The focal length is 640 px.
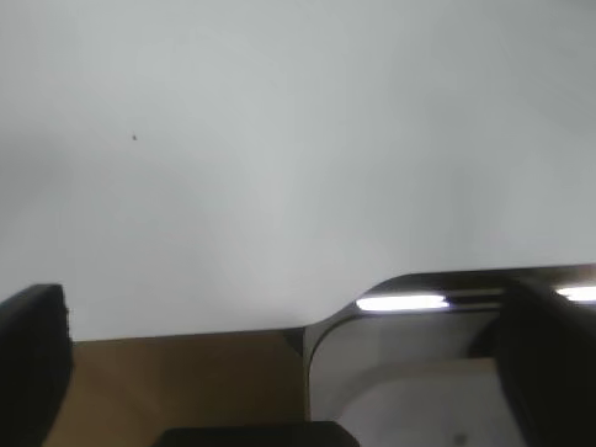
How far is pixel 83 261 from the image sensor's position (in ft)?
0.962

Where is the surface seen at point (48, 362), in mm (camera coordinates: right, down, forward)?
(-45, 25, 115)

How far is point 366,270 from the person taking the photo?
11.85 inches

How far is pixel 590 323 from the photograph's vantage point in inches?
3.96

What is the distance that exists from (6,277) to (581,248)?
269mm

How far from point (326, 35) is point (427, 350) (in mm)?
151

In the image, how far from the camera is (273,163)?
296 mm

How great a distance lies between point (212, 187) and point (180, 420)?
0.113m

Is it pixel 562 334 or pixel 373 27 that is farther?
pixel 373 27

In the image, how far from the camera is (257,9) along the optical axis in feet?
0.952

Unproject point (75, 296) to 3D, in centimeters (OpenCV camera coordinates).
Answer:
(-10.2, 3.3, 29.4)

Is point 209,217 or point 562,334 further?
point 209,217

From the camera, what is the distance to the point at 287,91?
29.4 centimetres

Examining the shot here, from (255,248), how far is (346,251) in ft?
0.141

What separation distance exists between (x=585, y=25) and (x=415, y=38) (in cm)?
8.1

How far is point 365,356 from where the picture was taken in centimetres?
29.0

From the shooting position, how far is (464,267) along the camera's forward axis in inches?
11.95

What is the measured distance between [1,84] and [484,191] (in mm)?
227

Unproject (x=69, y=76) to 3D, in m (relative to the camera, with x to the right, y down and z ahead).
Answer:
(-0.104, -0.067, 0.286)

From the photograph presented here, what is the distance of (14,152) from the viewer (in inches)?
11.29
